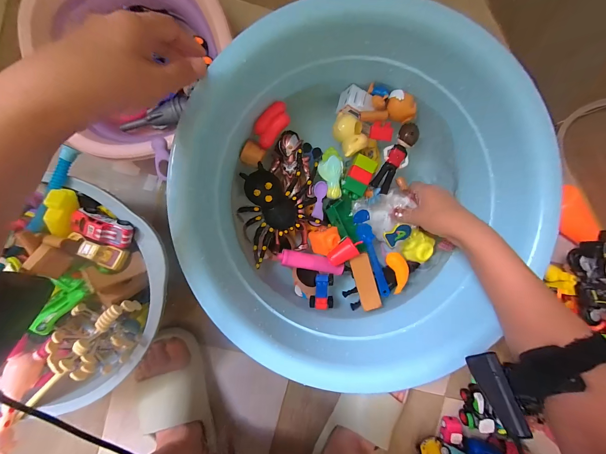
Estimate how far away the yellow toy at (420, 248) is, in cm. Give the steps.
Endpoints: (428, 234), (407, 260)
Physical size ≈ 5.2 cm
Size in the image = √((428 - 407)² + (260 - 234)²) = 33 px
Focal length ≈ 260 px
Distance = focal length × physical size / size in the image = 260 × 5.2 / 33 = 41.0 cm
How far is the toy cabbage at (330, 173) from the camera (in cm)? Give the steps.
Endpoints: (332, 147), (328, 198)
Physical size ≈ 7.9 cm
Size in the image = √((332 - 328)² + (198 - 147)²) = 51 px
Distance = focal length × physical size / size in the image = 260 × 7.9 / 51 = 40.3 cm
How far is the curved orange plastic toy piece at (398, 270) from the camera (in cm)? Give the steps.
Endpoints: (389, 252), (400, 292)
Physical size ≈ 6.4 cm
Size in the image = √((400 - 389)² + (292 - 252)²) = 41 px
Distance = focal length × physical size / size in the image = 260 × 6.4 / 41 = 40.6 cm
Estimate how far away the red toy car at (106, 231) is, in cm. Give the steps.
Endpoints: (71, 220), (133, 238)
Physical size ≈ 8.1 cm
Size in the image = √((133 - 71)² + (238 - 220)²) = 65 px
Distance = focal length × physical size / size in the image = 260 × 8.1 / 65 = 32.4 cm
